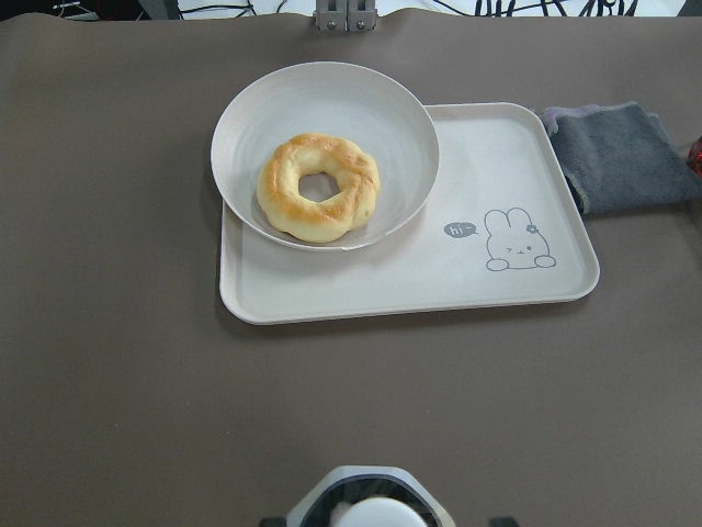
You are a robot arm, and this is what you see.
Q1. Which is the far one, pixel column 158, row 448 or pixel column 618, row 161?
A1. Pixel column 618, row 161.

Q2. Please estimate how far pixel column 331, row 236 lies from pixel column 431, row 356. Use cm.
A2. 12.2 cm.

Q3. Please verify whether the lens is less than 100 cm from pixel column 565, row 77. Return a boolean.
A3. True

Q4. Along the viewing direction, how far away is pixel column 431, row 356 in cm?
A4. 38.4 cm.

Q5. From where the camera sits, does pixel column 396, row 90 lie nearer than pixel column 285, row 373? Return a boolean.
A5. False

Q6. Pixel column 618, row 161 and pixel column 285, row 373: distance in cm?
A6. 36.3 cm.

